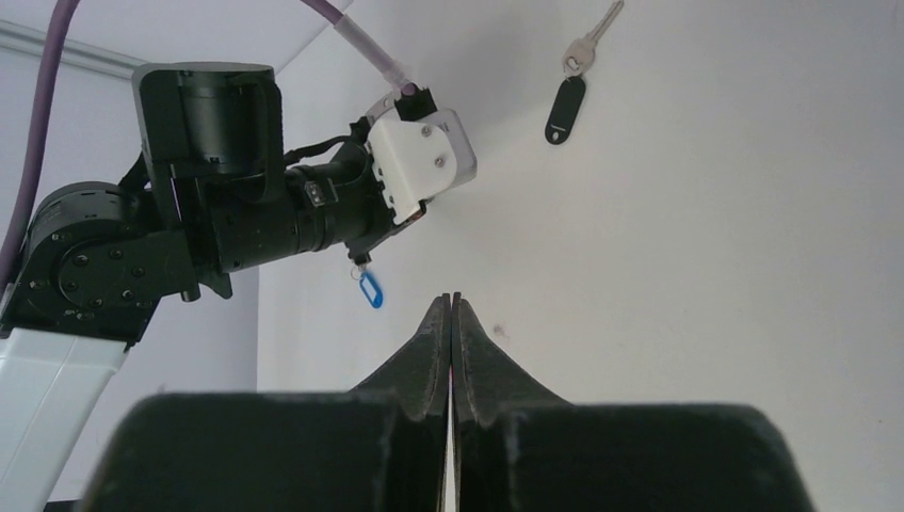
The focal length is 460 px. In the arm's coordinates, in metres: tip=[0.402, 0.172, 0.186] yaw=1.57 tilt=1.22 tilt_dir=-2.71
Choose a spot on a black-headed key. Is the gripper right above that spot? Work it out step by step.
Black-headed key: at (563, 107)
Going straight down, the gripper lands at: (681, 310)
Gap right in the image ~ -0.070 m
Gap up in the image ~ 0.145 m
Image right, in the arm's axes = (cos(yaw), sin(yaw)) = (cos(1.57), sin(1.57)) = (0.001, 1.000)
Image up, in the arm's axes = (-sin(yaw), cos(yaw)) = (-1.000, 0.001)
Move = gap right * image right + gap up * image up = -0.070 * (0.001, 1.000) + 0.145 * (-1.000, 0.001) = (-0.145, -0.070) m
Target = tip + move = (0.402, 0.172) + (-0.145, -0.070) = (0.257, 0.102) m
Length of the move = sqrt((-0.145)**2 + (-0.070)**2) = 0.161 m
Lined up (within 0.02 m)? 0.161 >= 0.02, so no
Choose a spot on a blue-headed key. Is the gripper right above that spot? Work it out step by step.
Blue-headed key: at (370, 288)
Going straight down, the gripper lands at: (681, 310)
Gap right in the image ~ -0.327 m
Gap up in the image ~ 0.026 m
Image right, in the arm's axes = (cos(yaw), sin(yaw)) = (cos(1.57), sin(1.57)) = (0.001, 1.000)
Image up, in the arm's axes = (-sin(yaw), cos(yaw)) = (-1.000, 0.001)
Move = gap right * image right + gap up * image up = -0.327 * (0.001, 1.000) + 0.026 * (-1.000, 0.001) = (-0.026, -0.327) m
Target = tip + move = (0.402, 0.172) + (-0.026, -0.327) = (0.376, -0.155) m
Length of the move = sqrt((-0.026)**2 + (-0.327)**2) = 0.328 m
Lined up (within 0.02 m)? 0.328 >= 0.02, so no
